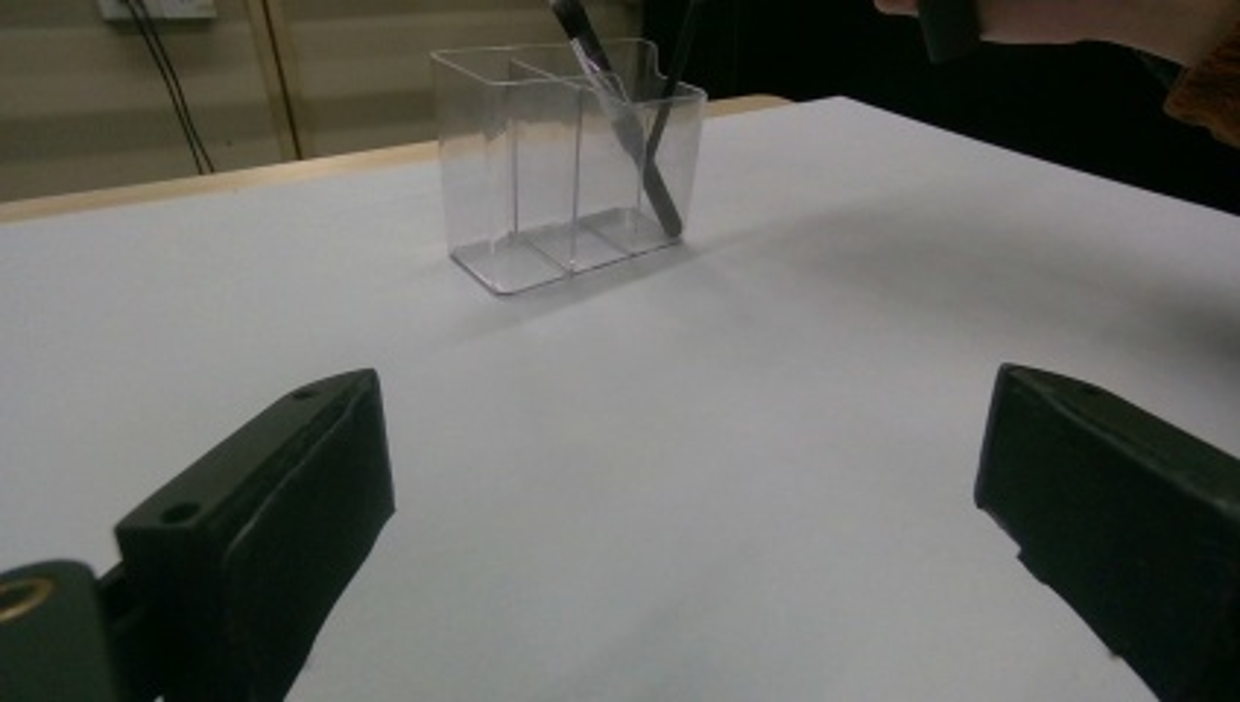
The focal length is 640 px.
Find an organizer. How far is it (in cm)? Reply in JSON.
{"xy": [565, 156], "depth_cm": 28.8}
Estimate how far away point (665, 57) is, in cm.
148.7
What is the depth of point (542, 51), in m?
0.319
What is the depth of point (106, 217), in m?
0.343
